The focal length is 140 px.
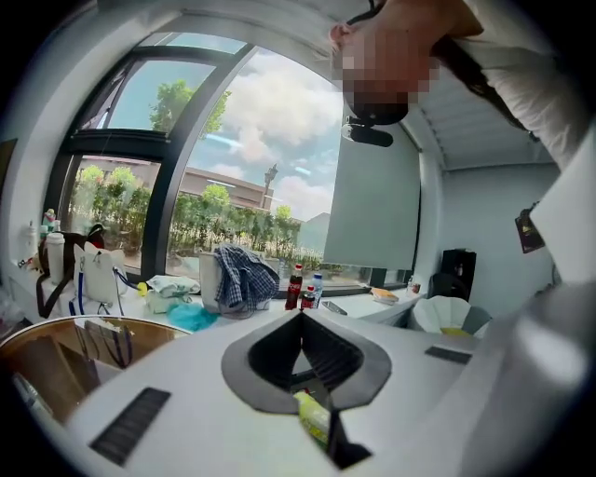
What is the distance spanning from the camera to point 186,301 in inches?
16.38

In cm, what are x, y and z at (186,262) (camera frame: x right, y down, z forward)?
(-57.7, 11.6, 61.1)

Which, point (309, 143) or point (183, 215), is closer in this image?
point (183, 215)

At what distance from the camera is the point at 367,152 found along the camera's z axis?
0.950m

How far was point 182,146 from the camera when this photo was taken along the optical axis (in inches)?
18.05

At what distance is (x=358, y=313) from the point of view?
0.731 metres

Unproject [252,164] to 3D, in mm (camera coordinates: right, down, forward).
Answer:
(-247, -410, 689)

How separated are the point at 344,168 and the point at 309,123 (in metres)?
0.382

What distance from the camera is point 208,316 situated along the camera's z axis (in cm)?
43.6

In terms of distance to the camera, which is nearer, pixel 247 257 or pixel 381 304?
pixel 247 257

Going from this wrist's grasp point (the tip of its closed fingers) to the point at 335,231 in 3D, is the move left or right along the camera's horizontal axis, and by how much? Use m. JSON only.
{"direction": "right", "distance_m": 0.217}

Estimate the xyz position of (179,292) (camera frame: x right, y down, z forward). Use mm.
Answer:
(-436, 191, 407)

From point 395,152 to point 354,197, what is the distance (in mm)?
980

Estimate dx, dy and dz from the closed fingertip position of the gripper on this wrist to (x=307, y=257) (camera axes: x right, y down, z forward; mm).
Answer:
(54, 63, 806)

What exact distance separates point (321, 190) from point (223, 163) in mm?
594

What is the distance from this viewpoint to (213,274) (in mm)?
471

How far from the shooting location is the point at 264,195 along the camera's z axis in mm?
745

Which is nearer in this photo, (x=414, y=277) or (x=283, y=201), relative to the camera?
(x=283, y=201)

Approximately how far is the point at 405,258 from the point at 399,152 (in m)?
1.242

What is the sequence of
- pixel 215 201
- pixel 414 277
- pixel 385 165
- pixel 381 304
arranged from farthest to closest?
pixel 414 277 → pixel 385 165 → pixel 381 304 → pixel 215 201

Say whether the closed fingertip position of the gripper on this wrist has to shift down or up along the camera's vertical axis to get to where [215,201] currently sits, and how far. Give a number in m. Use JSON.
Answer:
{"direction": "up", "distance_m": 0.250}

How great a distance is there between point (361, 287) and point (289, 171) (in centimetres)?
109.8

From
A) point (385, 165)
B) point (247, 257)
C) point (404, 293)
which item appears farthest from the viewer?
point (404, 293)

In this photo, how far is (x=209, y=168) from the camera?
60.4 centimetres

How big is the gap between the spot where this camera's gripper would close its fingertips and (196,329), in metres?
0.479

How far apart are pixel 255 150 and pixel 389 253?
135.8cm

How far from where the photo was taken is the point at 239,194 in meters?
0.692
